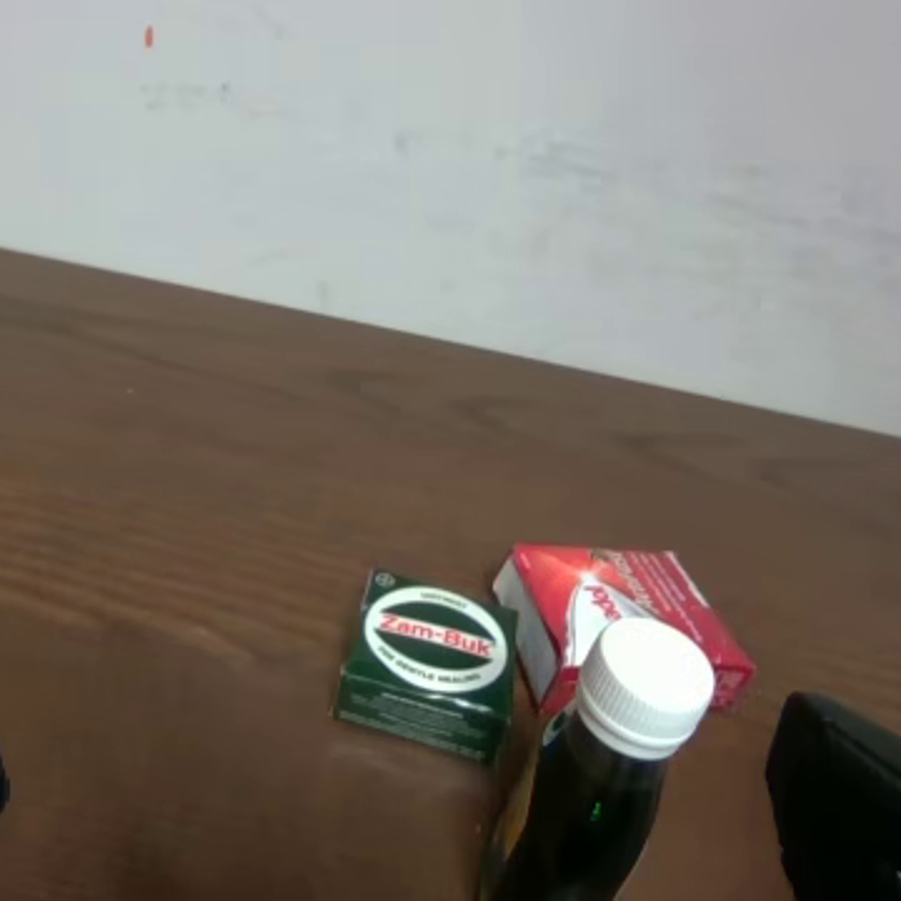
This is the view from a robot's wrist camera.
Prompt: Is the end effector's horizontal position to the left of the green Zam-Buk box @ (x=429, y=666)? Yes or no?
Response: Yes

Prompt: Relative to the green Zam-Buk box @ (x=429, y=666), which way is the red box @ (x=569, y=586) in the photo: right or left?
Response: Right

Prompt: The green Zam-Buk box @ (x=429, y=666) doesn't move. Which way, right or left, does the bottle @ (x=569, y=834) need to travel in the image to reach it?
Response: Left

